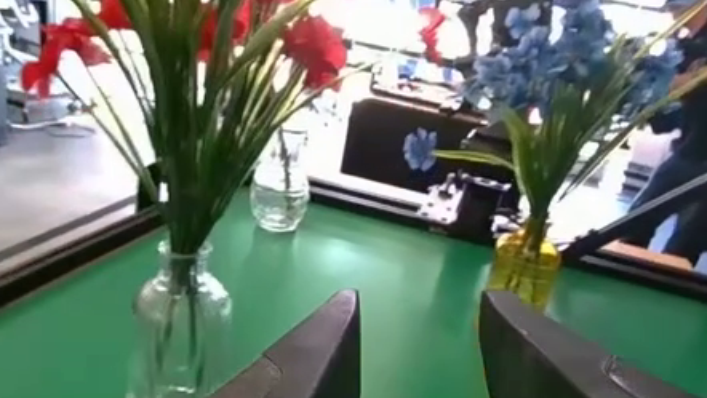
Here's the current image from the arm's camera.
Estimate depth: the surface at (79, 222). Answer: Maybe 97.4 inches.
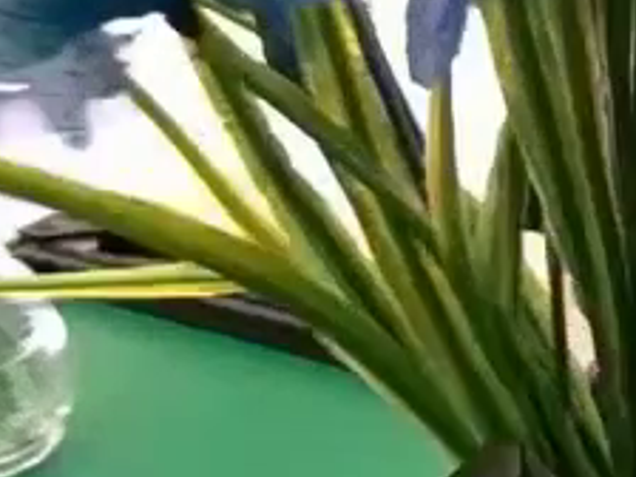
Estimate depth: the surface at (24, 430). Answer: Maybe 15.6 inches.
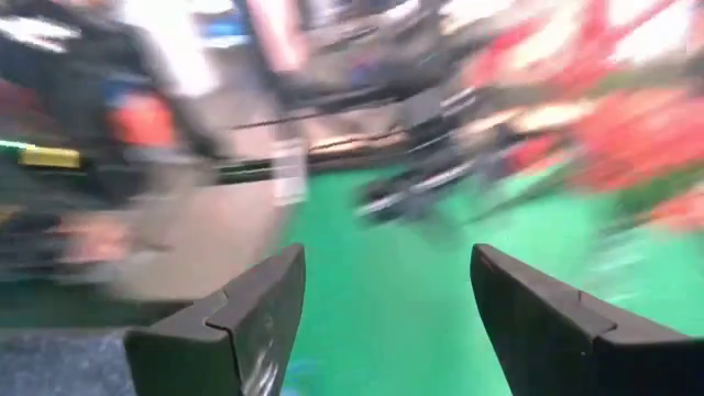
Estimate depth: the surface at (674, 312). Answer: Maybe 17.2 inches.
